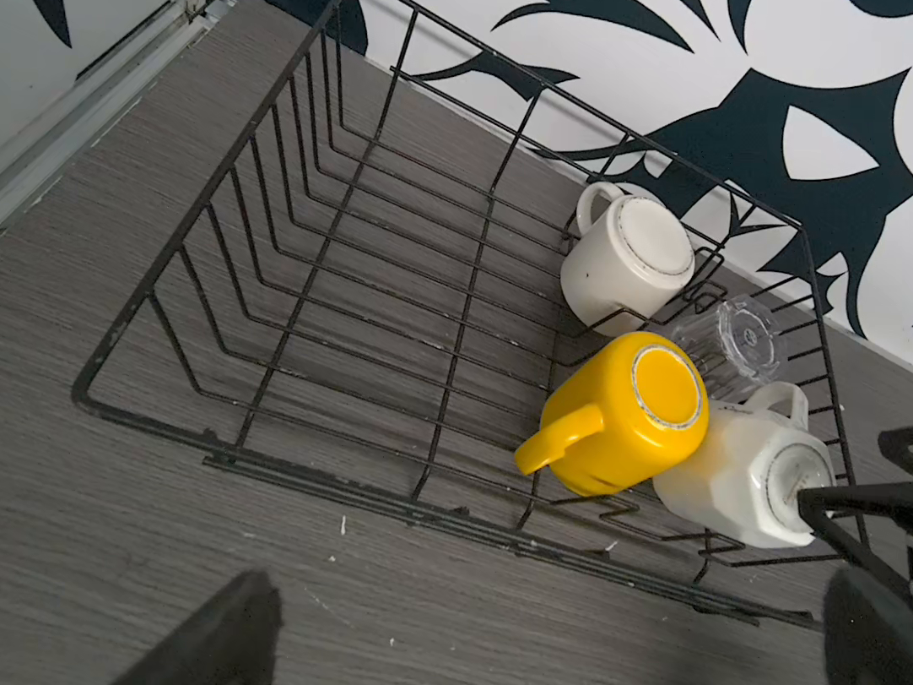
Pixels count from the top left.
the white mug located at <628, 264> along-axis distance ahead of gripper - 321 millimetres.
lateral correction for the dish rack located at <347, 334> - 134 millimetres to the left.
claw tip to the yellow mug located at <628, 415> distance - 231 millimetres.
